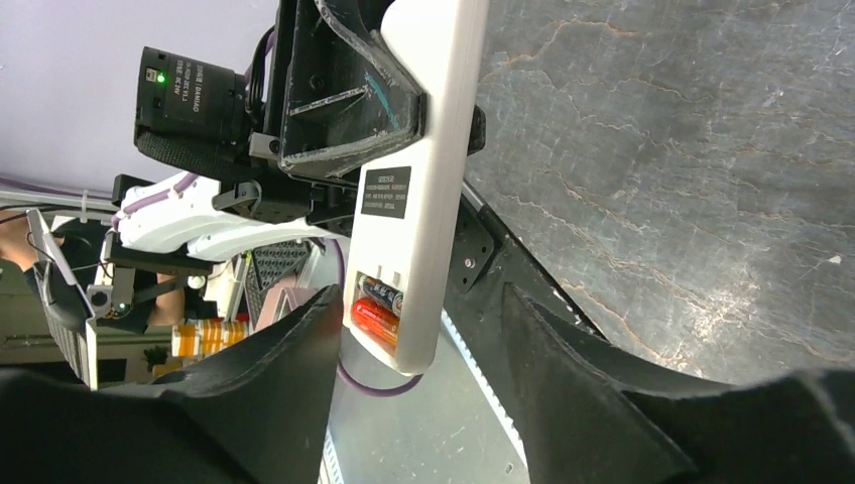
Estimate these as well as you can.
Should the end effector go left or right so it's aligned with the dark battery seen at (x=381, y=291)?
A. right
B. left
B
